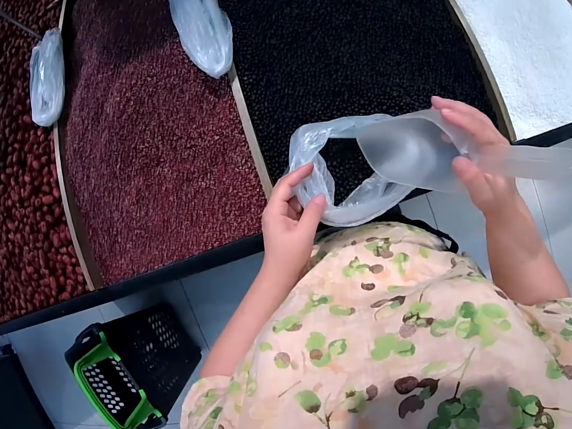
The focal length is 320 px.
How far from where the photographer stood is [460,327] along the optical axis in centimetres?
20.8

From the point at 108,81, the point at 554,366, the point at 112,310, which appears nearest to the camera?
the point at 554,366

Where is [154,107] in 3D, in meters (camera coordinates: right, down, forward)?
(-0.228, -0.173, 0.477)

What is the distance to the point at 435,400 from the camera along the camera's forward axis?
170mm

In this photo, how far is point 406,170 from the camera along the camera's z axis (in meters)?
0.441

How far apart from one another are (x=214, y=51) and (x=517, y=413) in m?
0.552

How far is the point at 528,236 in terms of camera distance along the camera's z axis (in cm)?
27.8

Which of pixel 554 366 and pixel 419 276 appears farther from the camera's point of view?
pixel 419 276

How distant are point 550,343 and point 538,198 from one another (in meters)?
1.467

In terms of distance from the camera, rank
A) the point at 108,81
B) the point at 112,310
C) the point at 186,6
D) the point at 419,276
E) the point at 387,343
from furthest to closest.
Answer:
the point at 112,310 > the point at 108,81 > the point at 186,6 > the point at 419,276 > the point at 387,343

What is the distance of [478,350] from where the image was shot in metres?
0.185

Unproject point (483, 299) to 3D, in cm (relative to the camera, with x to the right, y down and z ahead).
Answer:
(15.9, 7.3, 21.6)

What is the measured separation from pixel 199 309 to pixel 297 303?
1.279 meters

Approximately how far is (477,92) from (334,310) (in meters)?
0.454

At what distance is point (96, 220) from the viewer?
53.5cm

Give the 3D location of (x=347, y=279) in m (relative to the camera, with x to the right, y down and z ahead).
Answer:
(0.066, 0.072, 0.341)

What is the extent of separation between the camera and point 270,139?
1.598ft

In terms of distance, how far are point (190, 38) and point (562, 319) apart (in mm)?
611

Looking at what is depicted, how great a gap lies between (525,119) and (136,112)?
71.7 centimetres

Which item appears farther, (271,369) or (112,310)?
(112,310)

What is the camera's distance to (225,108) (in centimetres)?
49.0

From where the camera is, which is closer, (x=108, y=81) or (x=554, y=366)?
(x=554, y=366)

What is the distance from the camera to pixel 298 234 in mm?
349
